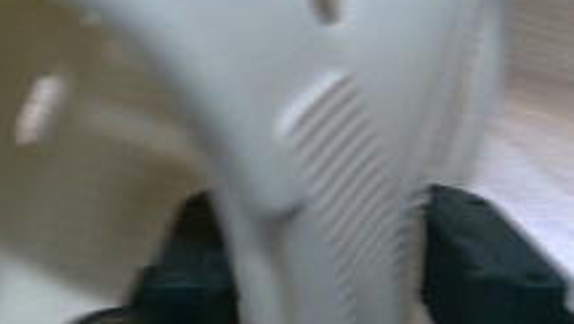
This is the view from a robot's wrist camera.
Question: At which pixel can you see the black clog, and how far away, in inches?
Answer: black clog not visible

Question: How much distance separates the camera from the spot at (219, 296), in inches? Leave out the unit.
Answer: 2.8

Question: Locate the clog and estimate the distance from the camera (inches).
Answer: (158, 11), 2.5 inches

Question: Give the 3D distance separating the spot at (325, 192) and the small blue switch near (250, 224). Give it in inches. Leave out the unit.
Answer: not in frame

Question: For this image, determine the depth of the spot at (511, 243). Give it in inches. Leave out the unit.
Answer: 3.2

